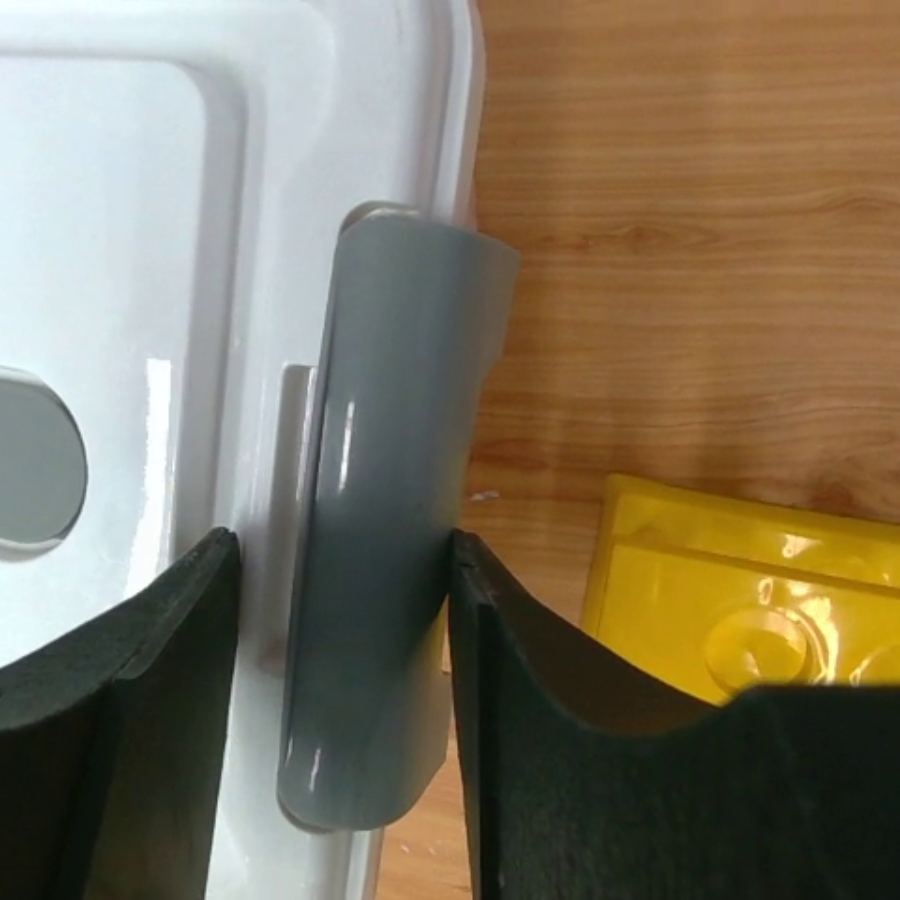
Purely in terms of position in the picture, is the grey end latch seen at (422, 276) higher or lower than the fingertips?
higher
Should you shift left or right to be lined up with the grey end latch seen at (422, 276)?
right
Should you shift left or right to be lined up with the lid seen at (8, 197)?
left
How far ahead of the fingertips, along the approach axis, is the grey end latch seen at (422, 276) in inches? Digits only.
0.7
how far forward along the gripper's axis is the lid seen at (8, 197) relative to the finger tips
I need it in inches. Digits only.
1.8
